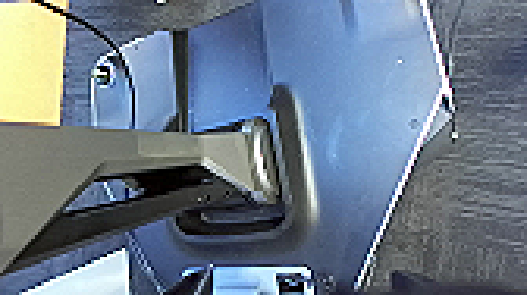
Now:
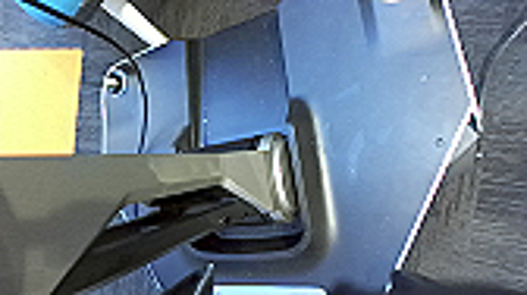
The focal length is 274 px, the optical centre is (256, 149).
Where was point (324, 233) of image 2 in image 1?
[305, 213]
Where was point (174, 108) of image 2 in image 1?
[161, 97]
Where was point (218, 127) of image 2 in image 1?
[205, 114]
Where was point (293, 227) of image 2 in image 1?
[277, 210]
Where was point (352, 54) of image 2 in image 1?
[332, 41]
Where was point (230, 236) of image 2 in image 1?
[217, 221]
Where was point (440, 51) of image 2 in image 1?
[415, 36]
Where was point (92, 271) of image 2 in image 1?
[68, 231]
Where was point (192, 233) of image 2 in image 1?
[173, 207]
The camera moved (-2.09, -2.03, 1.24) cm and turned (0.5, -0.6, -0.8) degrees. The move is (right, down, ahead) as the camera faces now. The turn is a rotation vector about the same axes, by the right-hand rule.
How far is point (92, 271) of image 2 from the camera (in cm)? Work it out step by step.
Same point in image 1: (68, 231)
Lens distortion: small
Corrected for the turn = (68, 231) rotated by (-0.5, 0.6, 0.8) degrees = (71, 230)
Disparity in y = 230 - 271 = -41 px
Pixels from centre = 230 - 149 = 81 px
Depth = (focal length * move down - pixels from centre * move ahead) / disparity = (274 * (-2.03) - 81 * 1.24) / (-41) = (-556.22 - 100.44) / (-41) = -656.66 / (-41) = 16.0 cm
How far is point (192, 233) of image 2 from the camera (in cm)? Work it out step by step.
Same point in image 1: (173, 207)
Lens distortion: small
Corrected for the turn = (173, 207) rotated by (-0.5, 0.6, 0.8) degrees = (175, 208)
Disparity in y = 208 - 233 = -25 px
Pixels from centre = 208 - 149 = 59 px
Depth = (focal length * move down - pixels from centre * move ahead) / disparity = (274 * (-2.03) - 59 * 1.24) / (-25) = (-556.22 - 73.16) / (-25) = -629.38 / (-25) = 25.2 cm
